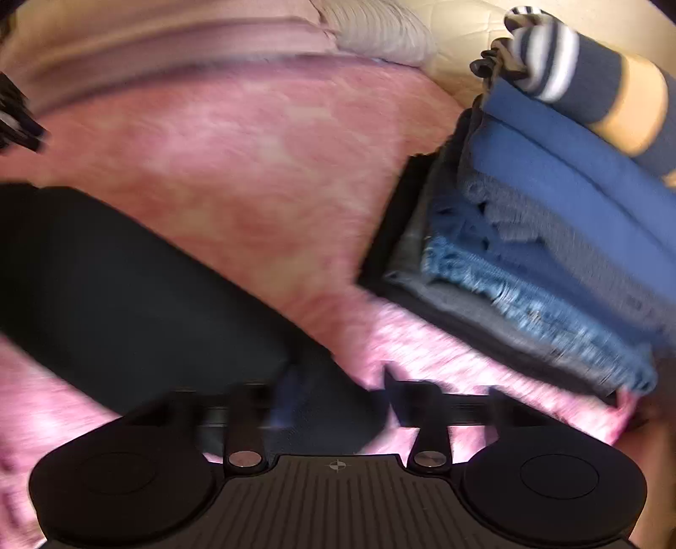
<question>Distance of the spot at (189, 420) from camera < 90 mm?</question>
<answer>yep</answer>
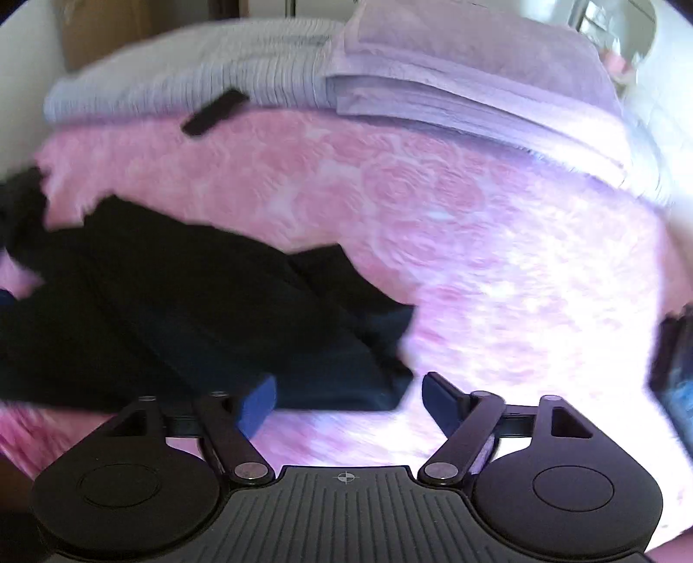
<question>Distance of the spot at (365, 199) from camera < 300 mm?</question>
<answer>nope</answer>
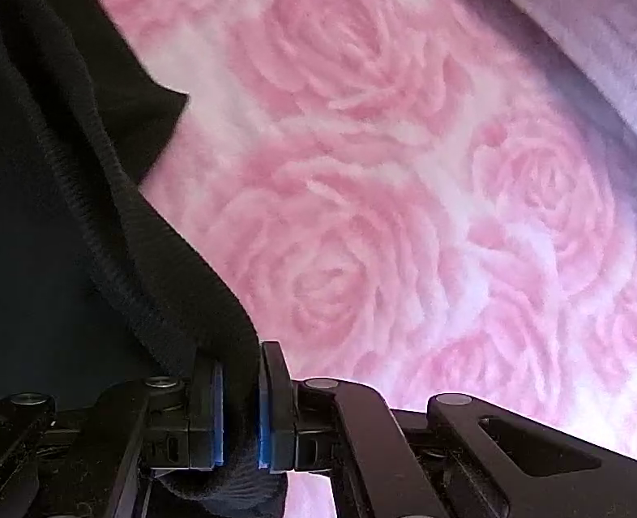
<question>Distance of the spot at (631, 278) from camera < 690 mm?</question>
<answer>yep</answer>
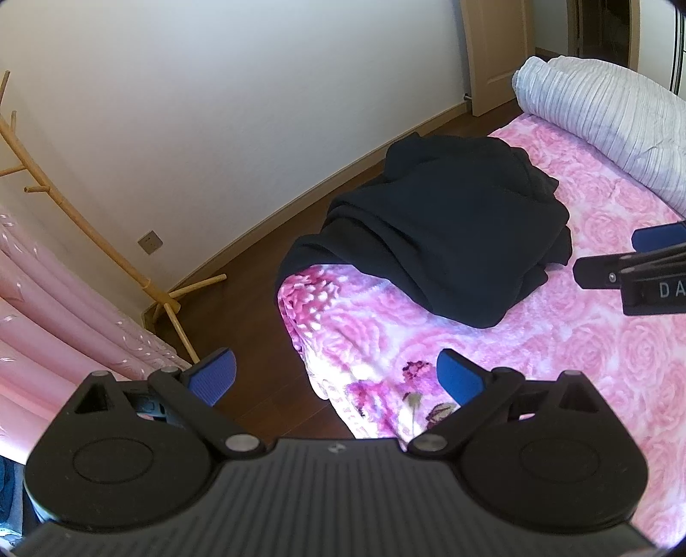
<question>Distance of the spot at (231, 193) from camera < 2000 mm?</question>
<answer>yep</answer>
